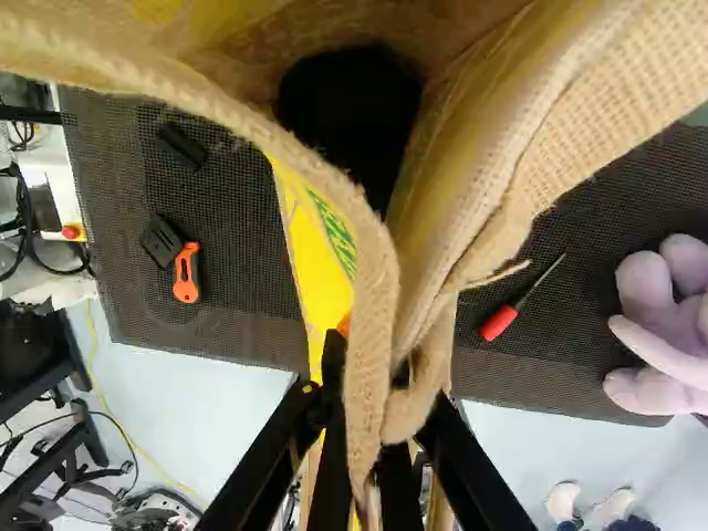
Input: pixel <166, 461> further than 50 in from cam
[A] No [B] Yes
Output: B
Input: what depth is pixel <202, 326> at
[A] 13 in [B] 9 in [C] 19 in [D] 6 in
Output: C
Input: What is the depth value of pixel <660, 334>?
[A] 8 in [B] 14 in [C] 4 in [D] 2 in
Output: B
